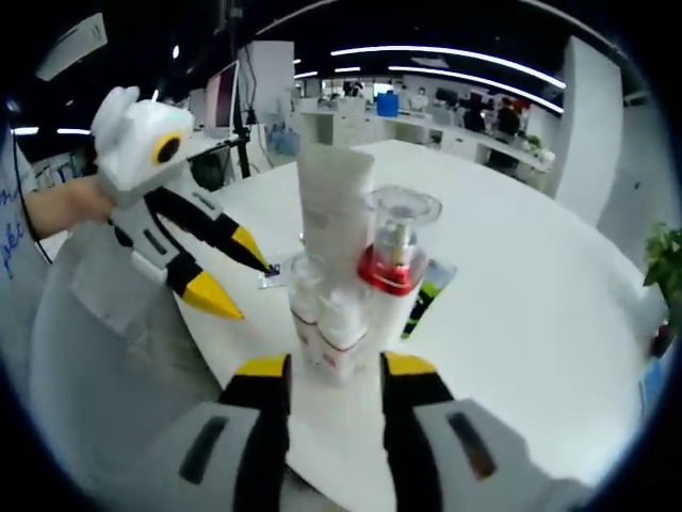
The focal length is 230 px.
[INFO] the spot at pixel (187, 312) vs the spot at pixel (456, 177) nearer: the spot at pixel (187, 312)
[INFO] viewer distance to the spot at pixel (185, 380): 175 mm
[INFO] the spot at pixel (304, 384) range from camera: 185 mm
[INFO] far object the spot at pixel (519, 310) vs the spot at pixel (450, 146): the spot at pixel (450, 146)
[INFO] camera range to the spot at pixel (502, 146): 1792 mm
